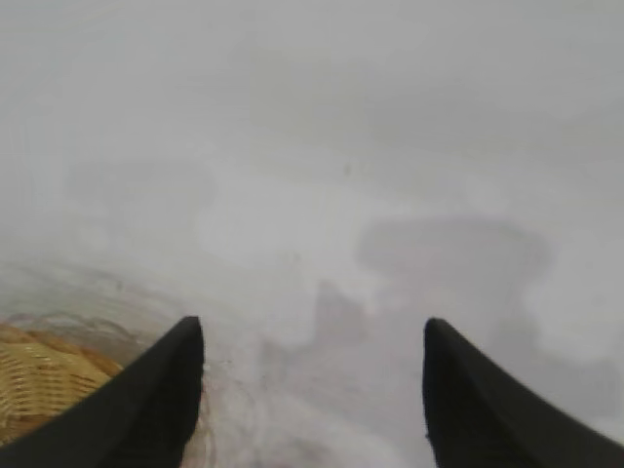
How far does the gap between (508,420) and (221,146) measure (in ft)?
0.713

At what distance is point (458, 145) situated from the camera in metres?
0.234

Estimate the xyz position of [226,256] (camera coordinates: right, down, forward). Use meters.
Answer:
(-0.045, 0.017, 0.256)

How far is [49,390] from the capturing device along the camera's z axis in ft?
0.855

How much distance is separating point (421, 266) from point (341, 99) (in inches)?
3.66

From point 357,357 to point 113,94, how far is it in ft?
0.665

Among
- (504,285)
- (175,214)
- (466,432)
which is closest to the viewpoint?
(466,432)

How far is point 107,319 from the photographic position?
10.60 inches

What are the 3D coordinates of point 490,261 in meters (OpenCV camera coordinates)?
(0.078, 0.017, 0.222)

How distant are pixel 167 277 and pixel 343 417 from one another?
11.4 centimetres

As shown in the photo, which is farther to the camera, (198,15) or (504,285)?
(198,15)

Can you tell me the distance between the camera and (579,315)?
20.9 centimetres

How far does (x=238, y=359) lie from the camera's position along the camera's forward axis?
246 millimetres

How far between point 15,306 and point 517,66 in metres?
0.294

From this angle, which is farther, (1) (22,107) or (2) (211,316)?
(1) (22,107)

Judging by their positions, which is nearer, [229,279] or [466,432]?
[466,432]

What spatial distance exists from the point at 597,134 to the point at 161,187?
21.4 cm

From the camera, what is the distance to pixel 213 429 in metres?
0.244

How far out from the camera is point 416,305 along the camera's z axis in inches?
8.94

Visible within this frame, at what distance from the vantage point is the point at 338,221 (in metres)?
0.243

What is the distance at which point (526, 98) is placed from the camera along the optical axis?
0.753 ft

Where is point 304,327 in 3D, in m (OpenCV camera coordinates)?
(-0.005, 0.050, 0.240)

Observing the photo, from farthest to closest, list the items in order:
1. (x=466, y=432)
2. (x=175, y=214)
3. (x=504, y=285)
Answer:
(x=175, y=214) > (x=504, y=285) > (x=466, y=432)
